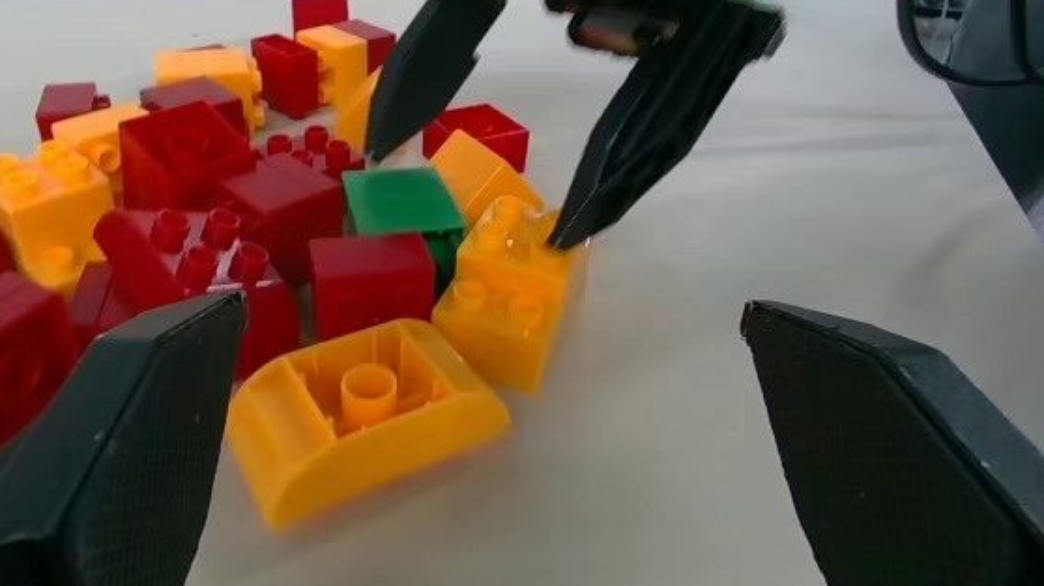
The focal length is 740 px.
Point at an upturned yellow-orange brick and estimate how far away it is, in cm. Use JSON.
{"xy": [363, 409], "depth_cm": 15.7}
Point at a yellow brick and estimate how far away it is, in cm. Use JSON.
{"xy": [507, 300], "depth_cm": 19.2}
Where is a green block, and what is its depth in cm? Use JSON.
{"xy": [403, 199], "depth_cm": 21.2}
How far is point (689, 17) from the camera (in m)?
0.186
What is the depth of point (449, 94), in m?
0.241
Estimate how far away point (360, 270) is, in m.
0.183
